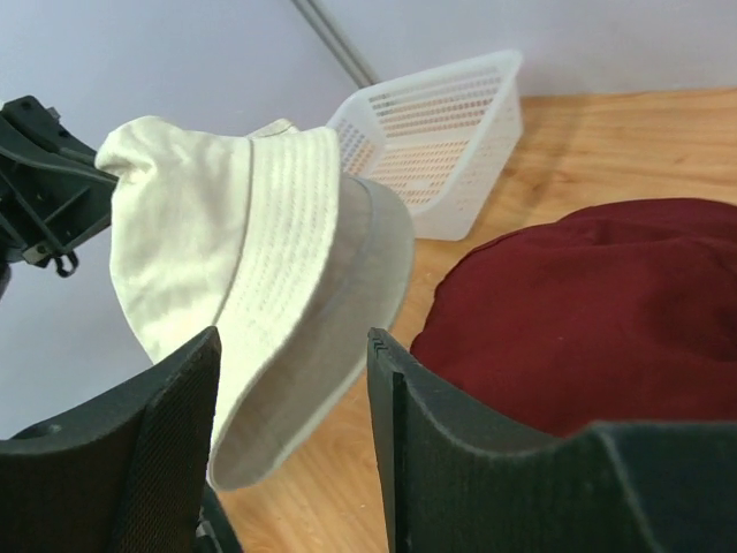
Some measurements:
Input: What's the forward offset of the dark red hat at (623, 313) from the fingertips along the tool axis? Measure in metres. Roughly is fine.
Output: around 0.02 metres
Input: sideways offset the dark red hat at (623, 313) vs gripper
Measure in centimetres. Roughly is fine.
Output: 11 centimetres right
